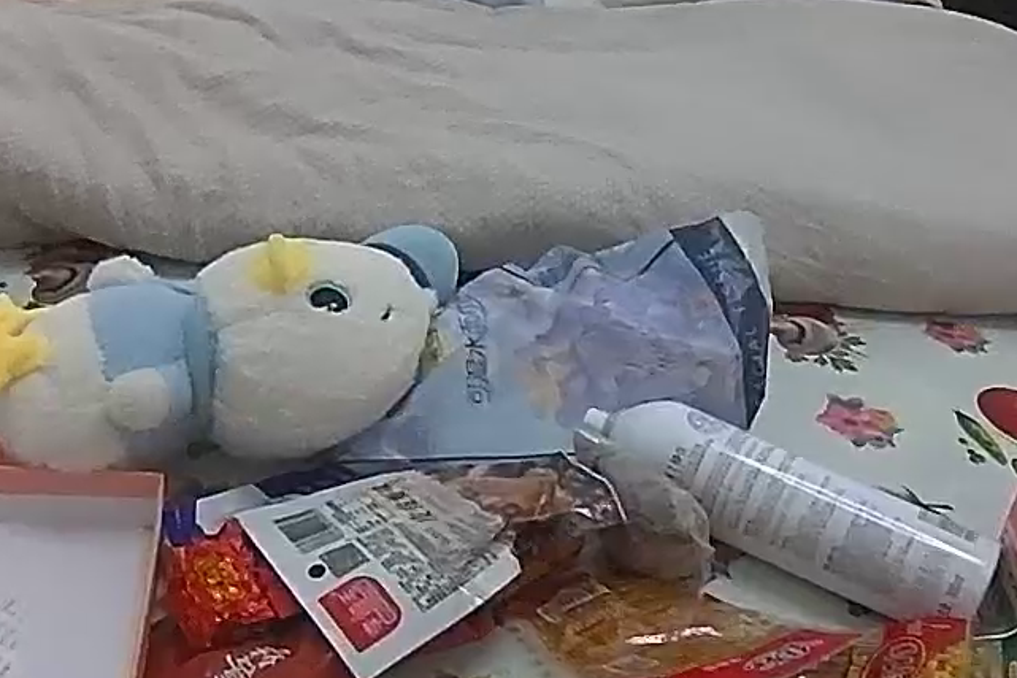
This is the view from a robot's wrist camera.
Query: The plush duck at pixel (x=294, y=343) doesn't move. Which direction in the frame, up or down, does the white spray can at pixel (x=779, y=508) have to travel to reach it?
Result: up
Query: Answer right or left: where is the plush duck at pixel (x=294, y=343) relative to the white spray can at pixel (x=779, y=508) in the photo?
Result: left
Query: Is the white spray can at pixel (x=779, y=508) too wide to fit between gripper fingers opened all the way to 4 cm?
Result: yep
